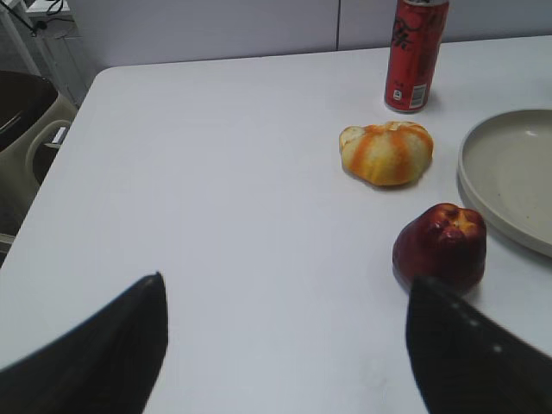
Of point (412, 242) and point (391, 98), point (412, 242) is higher.
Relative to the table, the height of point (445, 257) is 5.3cm.
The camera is 33.1cm above the table.
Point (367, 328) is 0.0cm above the table.
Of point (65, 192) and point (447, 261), point (447, 261) is higher.
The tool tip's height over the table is 22.2cm.
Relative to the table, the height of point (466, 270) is 4.4cm.
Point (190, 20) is 6.1cm above the table.
